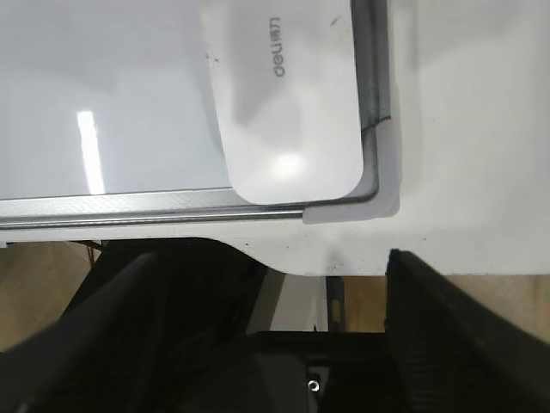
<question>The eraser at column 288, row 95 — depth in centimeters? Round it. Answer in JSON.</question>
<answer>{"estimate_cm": 18}</answer>
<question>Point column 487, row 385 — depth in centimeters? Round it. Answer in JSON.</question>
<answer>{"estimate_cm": 7}</answer>
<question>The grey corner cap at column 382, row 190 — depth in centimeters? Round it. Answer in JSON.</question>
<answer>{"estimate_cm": 21}</answer>
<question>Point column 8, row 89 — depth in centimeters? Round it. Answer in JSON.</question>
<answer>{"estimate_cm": 24}</answer>
